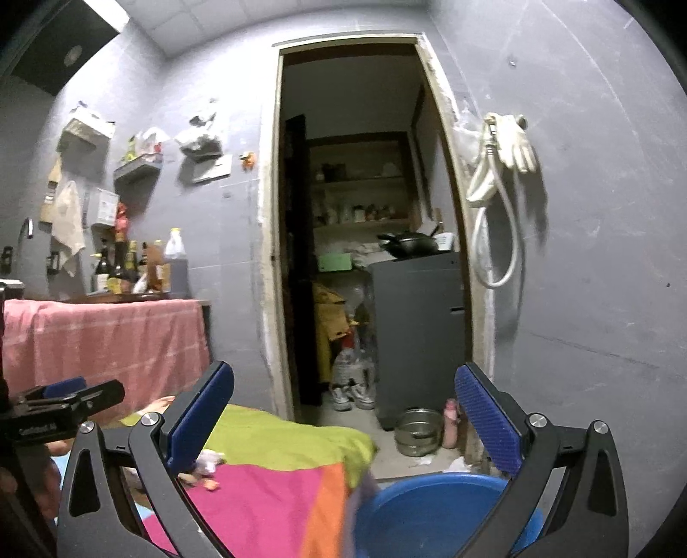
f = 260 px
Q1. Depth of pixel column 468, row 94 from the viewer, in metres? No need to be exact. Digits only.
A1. 0.77

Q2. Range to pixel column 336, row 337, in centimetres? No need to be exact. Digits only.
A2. 177

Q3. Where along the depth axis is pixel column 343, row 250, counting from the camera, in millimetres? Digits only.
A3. 2106

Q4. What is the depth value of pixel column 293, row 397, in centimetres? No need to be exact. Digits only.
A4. 92

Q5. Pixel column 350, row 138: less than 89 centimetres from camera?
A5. No

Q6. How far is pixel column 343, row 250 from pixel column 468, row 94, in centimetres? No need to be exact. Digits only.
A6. 151

